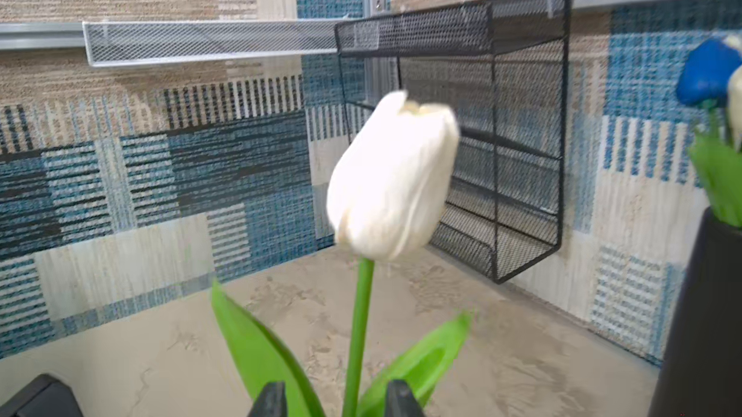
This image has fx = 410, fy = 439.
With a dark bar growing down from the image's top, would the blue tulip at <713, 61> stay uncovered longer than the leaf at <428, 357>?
no

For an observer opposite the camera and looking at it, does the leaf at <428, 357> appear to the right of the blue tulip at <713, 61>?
yes

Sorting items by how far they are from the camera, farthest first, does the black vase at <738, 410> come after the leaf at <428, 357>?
no

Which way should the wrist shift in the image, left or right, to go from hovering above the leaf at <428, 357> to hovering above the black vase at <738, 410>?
right

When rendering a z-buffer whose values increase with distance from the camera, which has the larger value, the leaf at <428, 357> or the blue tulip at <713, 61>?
the blue tulip

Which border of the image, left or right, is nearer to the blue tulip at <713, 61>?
right

